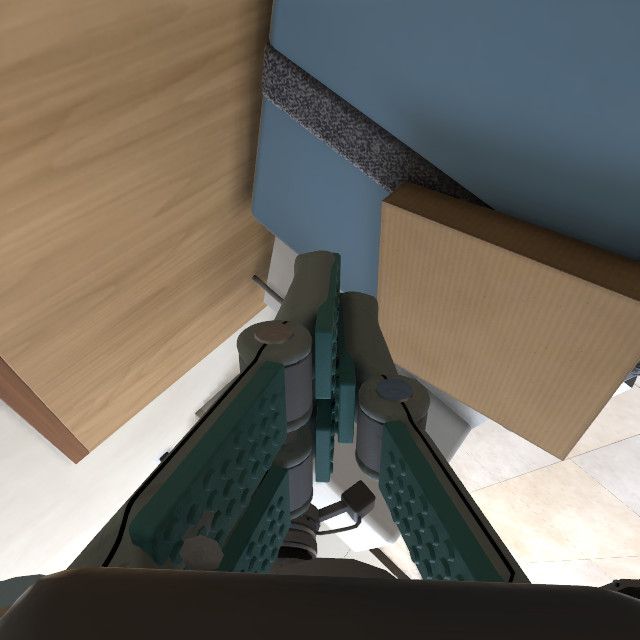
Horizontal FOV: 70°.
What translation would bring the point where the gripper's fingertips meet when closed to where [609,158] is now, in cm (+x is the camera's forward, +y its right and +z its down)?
(29.2, 26.4, -15.6)

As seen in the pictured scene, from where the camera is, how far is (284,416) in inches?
3.46

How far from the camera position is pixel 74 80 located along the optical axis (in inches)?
18.45

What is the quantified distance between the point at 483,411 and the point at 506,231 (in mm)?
295

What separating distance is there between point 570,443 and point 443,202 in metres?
0.357

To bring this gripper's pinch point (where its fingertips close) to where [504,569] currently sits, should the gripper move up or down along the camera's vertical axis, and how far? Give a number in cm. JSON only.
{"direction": "down", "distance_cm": 2.7}

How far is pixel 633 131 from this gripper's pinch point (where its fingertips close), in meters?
0.416

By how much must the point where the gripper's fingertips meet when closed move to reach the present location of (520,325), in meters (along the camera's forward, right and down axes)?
(0.405, 0.231, 0.000)

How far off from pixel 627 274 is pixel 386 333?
344 millimetres

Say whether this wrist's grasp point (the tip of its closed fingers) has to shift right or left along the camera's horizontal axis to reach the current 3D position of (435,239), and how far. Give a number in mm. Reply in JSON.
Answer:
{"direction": "right", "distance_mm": 132}

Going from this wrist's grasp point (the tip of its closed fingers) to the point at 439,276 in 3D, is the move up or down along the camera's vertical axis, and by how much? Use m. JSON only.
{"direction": "up", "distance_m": 0.061}

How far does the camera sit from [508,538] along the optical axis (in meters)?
2.224

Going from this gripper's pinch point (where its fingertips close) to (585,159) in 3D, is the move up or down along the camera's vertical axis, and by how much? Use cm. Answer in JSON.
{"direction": "up", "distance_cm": 16.0}

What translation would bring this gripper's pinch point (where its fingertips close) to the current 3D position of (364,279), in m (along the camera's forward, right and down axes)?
(0.642, 0.071, -0.075)

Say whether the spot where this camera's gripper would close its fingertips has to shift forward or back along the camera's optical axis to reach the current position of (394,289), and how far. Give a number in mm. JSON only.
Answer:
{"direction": "forward", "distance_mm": 514}

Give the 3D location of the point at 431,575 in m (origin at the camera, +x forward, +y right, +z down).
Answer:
(0.074, 0.018, 0.041)

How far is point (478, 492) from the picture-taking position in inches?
84.39

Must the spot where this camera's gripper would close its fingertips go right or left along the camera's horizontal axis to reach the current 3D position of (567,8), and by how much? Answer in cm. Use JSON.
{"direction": "right", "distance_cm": 20.0}

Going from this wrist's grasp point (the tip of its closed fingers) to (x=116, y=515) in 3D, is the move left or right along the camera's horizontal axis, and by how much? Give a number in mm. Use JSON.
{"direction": "left", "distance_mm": 30}

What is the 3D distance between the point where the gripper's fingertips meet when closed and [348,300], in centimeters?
1.3
